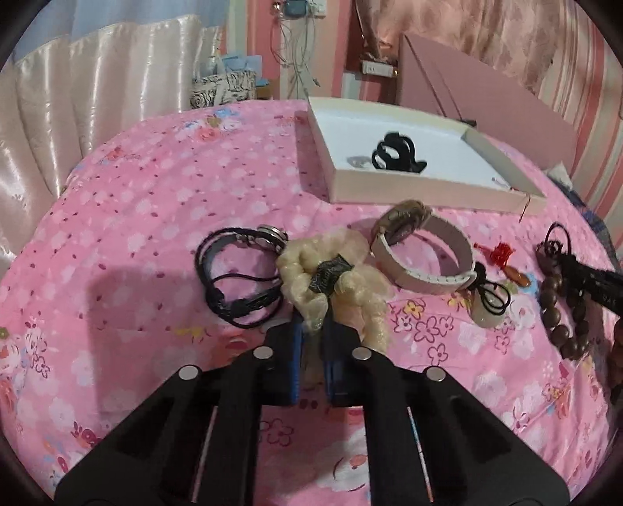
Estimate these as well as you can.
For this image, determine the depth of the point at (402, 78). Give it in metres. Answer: Close to 0.798 metres.
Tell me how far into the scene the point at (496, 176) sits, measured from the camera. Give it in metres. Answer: The point at (496, 176) sits about 0.291 metres away.
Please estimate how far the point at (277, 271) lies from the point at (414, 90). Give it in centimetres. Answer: 109.0 centimetres or so.
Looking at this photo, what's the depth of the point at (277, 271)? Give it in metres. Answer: Approximately 0.148 metres.
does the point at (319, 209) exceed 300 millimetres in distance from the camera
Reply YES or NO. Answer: NO.
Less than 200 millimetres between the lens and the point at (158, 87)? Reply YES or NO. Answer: NO.
